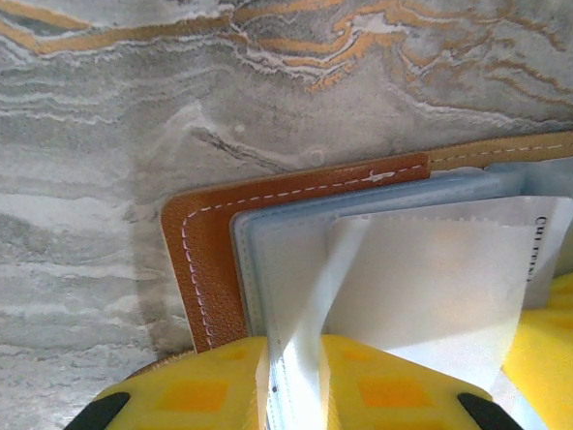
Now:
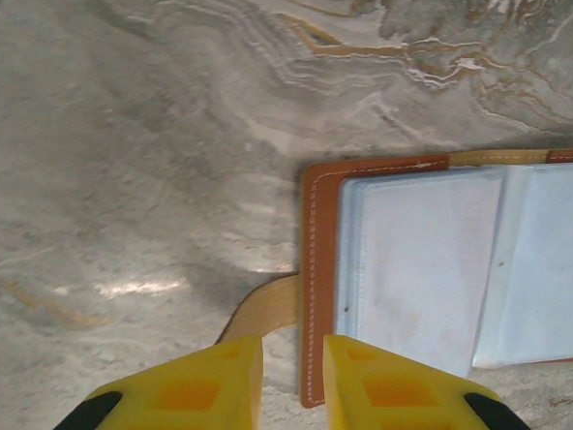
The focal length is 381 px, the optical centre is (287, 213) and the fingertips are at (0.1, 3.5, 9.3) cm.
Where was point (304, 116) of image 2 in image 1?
[62, 166]
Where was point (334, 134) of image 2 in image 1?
[130, 185]
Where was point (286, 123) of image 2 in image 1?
[30, 181]
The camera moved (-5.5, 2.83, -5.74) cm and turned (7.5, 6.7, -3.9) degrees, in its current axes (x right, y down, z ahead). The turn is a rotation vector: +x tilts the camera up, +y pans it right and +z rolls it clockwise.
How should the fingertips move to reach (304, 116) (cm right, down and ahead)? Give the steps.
In image 1: (62, 166)
Lens distortion: small
Corrected for the turn = (62, 166) rotated by (-7.5, -6.7, 3.9) degrees = (2, 197)
Parallax in x = 2 − 304 = -302 px
Pixels from centre = 2 − 287 = -285 px
Depth = (focal length × move right − pixels from centre × move ahead) ÷ parallax = (381 × (-5.5) − (-285) × (-5.74)) ÷ (-302) = (-2095.5 − 1635.9) ÷ (-302) = -3731.4 ÷ (-302) = 12.4 cm
Right of the camera = (x − centre x) × depth ÷ focal length = (304 − 287) × 12.4 ÷ 381 = 0.6 cm
Down from the camera = (y − centre y) × depth ÷ focal length = (116 − 213) × 12.4 ÷ 381 = -3.2 cm
From the fingertips = (right, down, depth) − fingertips = (0.6, -3.2, 12.4) − (0.1, 3.5, 9.3) = (0.5, -6.7, 3.1) cm
Between the fingers? no
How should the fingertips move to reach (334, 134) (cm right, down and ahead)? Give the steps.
In image 1: (130, 185)
Lens distortion: small
Corrected for the turn = (130, 185) rotated by (-7.5, -6.7, 3.9) degrees = (76, 222)
Parallax in x = 76 − 334 = -258 px
Pixels from centre = 76 − 287 = -211 px
Depth = (focal length × move right − pixels from centre × move ahead) ÷ parallax = (381 × (-5.5) − (-211) × (-5.74)) ÷ (-258) = (-2095.5 − 1211.14) ÷ (-258) = -3306.64 ÷ (-258) = 12.8 cm
Right of the camera = (x − centre x) × depth ÷ focal length = (334 − 287) × 12.8 ÷ 381 = 1.6 cm
Down from the camera = (y − centre y) × depth ÷ focal length = (134 − 213) × 12.8 ÷ 381 = -2.7 cm
From the fingertips = (right, down, depth) − fingertips = (1.6, -2.7, 12.8) − (0.1, 3.5, 9.3) = (1.5, -6.2, 3.5) cm
Between the fingers? no
